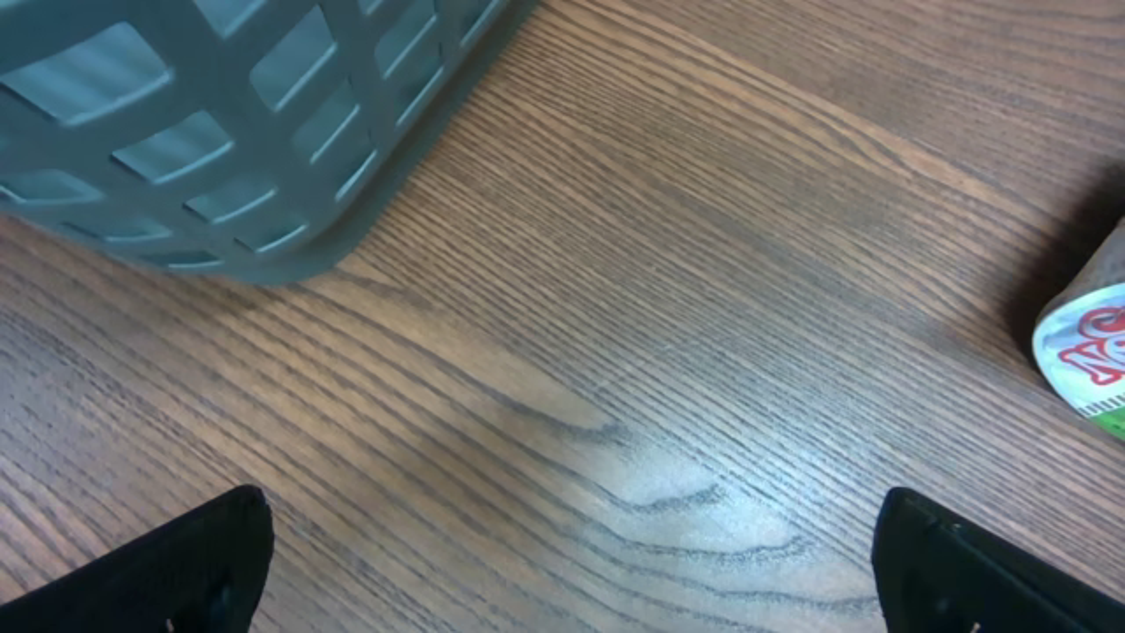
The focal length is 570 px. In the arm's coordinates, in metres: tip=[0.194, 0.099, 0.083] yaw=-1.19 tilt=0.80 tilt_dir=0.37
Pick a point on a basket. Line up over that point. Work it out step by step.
Basket: pixel (264, 143)
Spot straight below the gripper: (555, 520)
Offset right in the image ≈ -0.067 m
Offset up in the image ≈ 0.080 m
Image right, in the arm's axes = (cos(yaw), sin(yaw)) = (cos(-1.19), sin(-1.19)) = (0.372, -0.928)
Image up, in the arm's axes = (-sin(yaw), cos(yaw)) = (0.928, 0.372)
Move = offset right × image right + offset up × image up = -0.067 × (0.372, -0.928) + 0.080 × (0.928, 0.372) = (0.049, 0.092) m
New position = tip + move = (0.194, 0.099) + (0.049, 0.092) = (0.243, 0.191) m
Distance to move = √(0.049² + 0.092²) = 0.104 m
Lined up before moving (within 0.02 m)? 0.104 ≥ 0.02, so no
